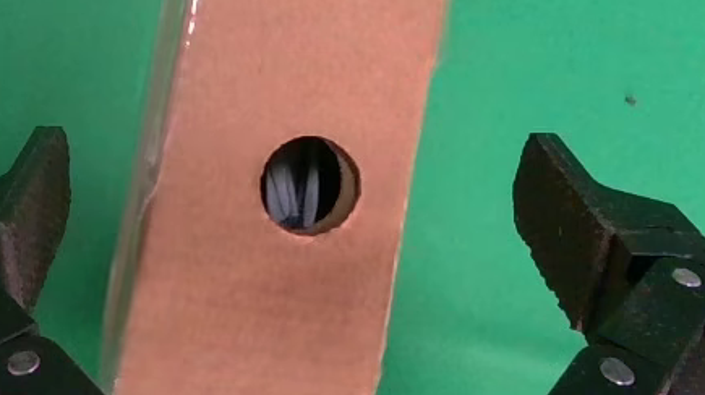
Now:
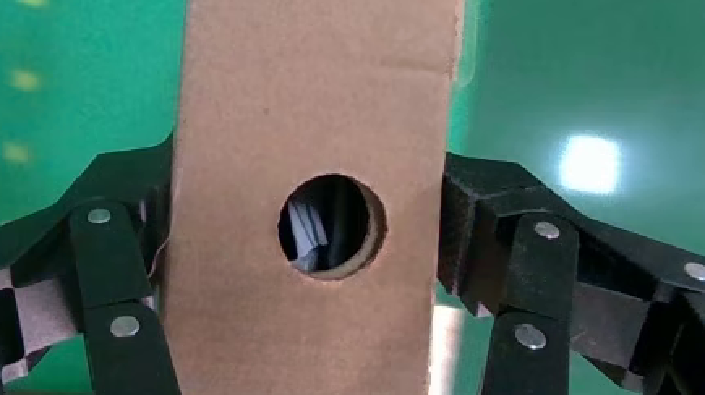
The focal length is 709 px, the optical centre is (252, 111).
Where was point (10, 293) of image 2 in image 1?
on the gripper
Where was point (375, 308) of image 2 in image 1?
moved
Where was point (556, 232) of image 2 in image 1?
on the gripper
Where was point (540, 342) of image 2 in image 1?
on the gripper
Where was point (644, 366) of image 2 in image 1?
on the gripper
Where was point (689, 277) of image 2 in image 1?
on the gripper
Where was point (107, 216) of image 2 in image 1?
on the gripper
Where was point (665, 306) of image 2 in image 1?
on the gripper
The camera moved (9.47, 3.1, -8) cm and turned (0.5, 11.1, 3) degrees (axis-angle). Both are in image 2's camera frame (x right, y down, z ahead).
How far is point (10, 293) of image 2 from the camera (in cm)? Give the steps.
Same point in image 1: it moves with the camera, so can't triangulate
Depth ≈ 10.5 cm
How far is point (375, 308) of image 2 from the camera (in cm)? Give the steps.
Same point in image 1: it moved, so can't triangulate
Depth ≈ 13.1 cm
